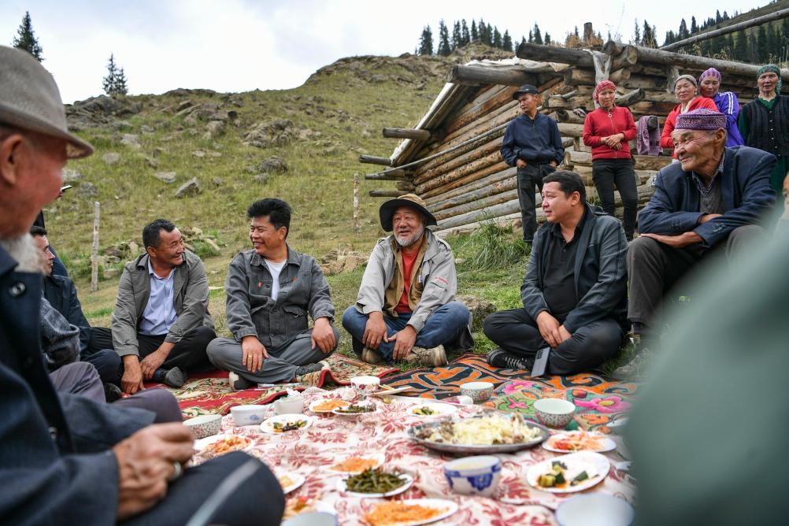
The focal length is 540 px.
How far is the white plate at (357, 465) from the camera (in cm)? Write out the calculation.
Endpoints: (330, 468), (384, 459)
Real size: about 22.5 cm
Size in the image = sqrt((384 - 330)^2 + (468 - 459)^2) = 55 px
Depth = focal length * real size / size in the image = 540 * 22.5 / 55 = 220.9 cm
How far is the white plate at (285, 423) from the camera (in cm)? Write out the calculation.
Endpoints: (259, 427), (312, 419)
Real size: about 27.5 cm
Size in the image = sqrt((312 - 259)^2 + (427 - 419)^2) = 54 px
Depth = focal length * real size / size in the image = 540 * 27.5 / 54 = 275.0 cm
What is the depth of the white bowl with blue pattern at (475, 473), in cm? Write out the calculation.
Endpoints: (444, 475), (501, 475)
Real size: about 19.1 cm
Size in the image = 501 - 444 = 57 px
Depth = focal length * real size / size in the image = 540 * 19.1 / 57 = 180.9 cm
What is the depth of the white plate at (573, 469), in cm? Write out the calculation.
Endpoints: (527, 482), (610, 464)
Real size: about 30.8 cm
Size in the image = sqrt((610 - 527)^2 + (482 - 464)^2) = 85 px
Depth = focal length * real size / size in the image = 540 * 30.8 / 85 = 195.7 cm
